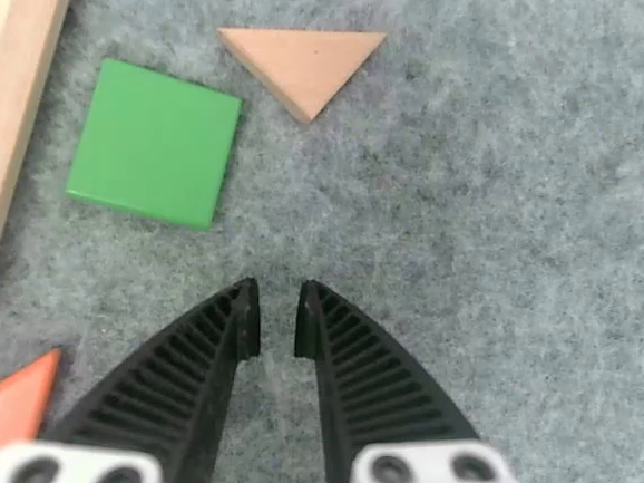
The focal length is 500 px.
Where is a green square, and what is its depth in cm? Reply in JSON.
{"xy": [155, 143], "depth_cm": 12.0}
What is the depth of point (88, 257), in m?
0.124
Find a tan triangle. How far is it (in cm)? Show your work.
Position in the image: (304, 66)
Edge pixels: (298, 119), (301, 30)
Apparent size = sqrt((301 - 298)^2 + (119 - 30)^2) = 89 px
True size ≈ 2.3 cm
Depth = focal length * true size / apparent size = 500 * 2.3 / 89 = 12.9 cm
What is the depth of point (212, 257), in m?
0.131
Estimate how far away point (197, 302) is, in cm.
12.9
